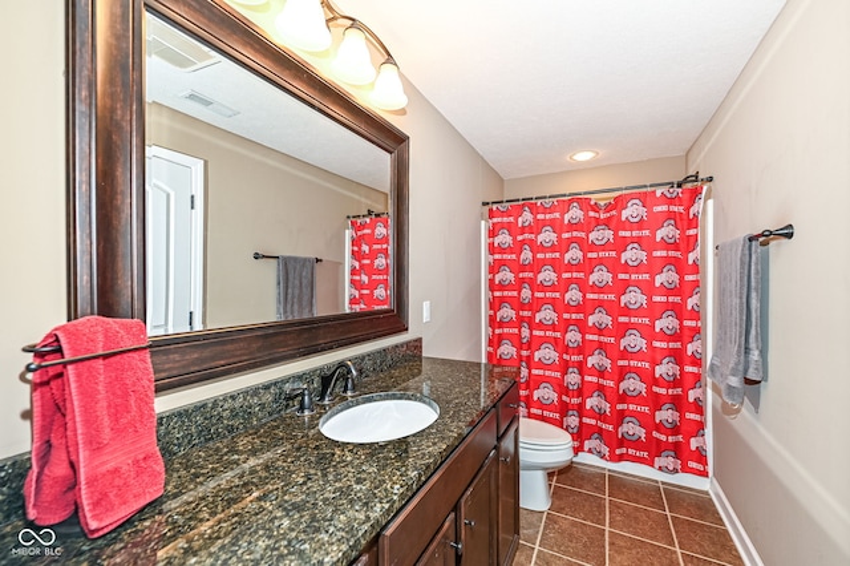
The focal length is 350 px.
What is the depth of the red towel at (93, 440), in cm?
56.5
